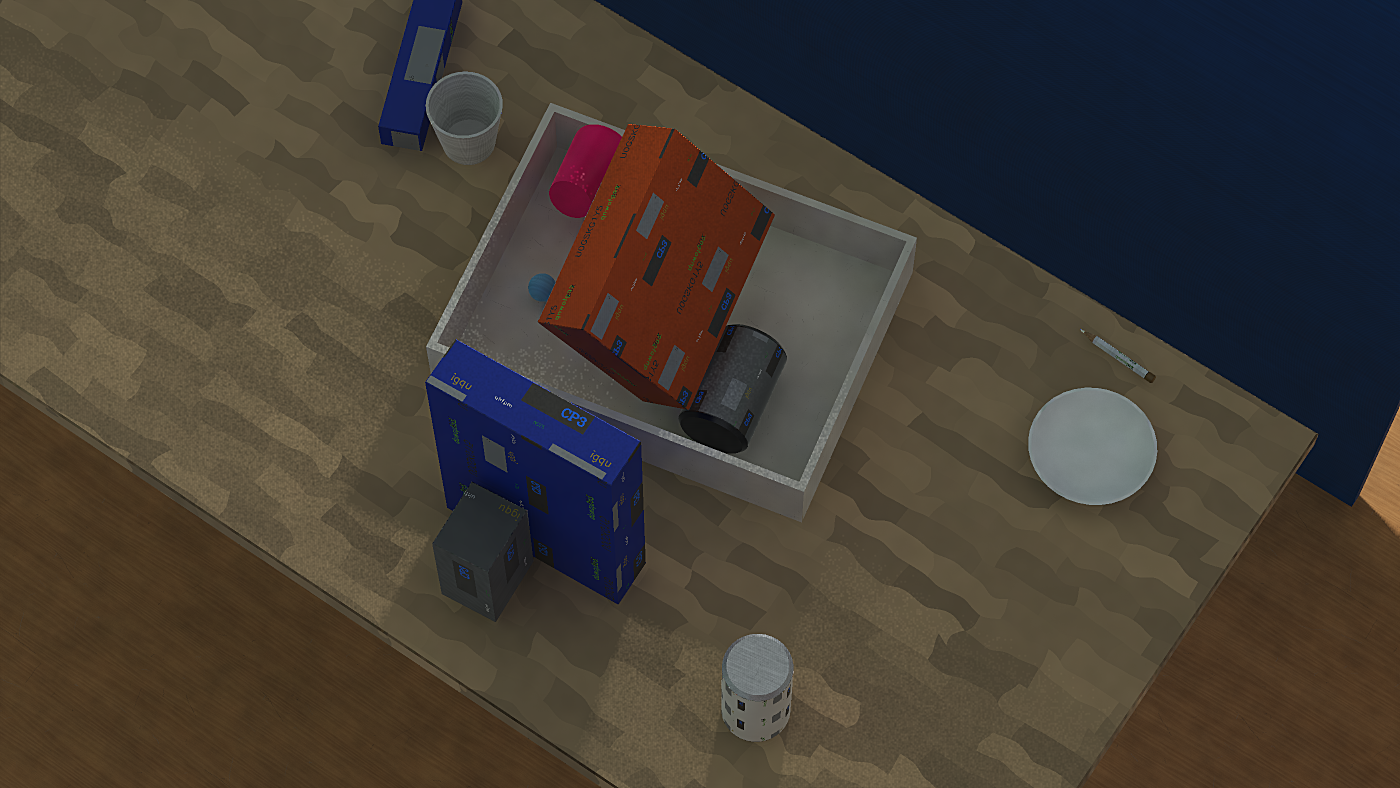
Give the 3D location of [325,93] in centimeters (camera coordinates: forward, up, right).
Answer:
(343.1, 31.4, -39.1)

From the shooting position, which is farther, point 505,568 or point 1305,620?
point 1305,620

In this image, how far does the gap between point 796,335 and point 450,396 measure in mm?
475

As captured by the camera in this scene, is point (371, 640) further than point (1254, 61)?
Yes

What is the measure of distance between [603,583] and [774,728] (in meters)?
0.218

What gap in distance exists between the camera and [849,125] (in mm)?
4135

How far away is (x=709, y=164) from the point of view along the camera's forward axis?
10.427 ft

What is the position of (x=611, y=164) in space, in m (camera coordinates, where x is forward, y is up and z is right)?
(3.168, 0.221, -0.085)

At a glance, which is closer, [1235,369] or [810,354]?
[810,354]

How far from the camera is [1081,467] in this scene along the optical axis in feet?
10.642

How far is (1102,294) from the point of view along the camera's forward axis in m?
4.081

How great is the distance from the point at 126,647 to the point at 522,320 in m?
0.979

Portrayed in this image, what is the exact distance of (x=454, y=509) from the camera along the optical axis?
3.089 m

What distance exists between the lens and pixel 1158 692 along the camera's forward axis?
4.019m

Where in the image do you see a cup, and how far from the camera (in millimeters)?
(465, 116), 3408 millimeters

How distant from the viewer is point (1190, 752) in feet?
13.076

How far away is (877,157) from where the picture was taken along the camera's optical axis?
415.8cm

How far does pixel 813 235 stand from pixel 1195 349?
869mm
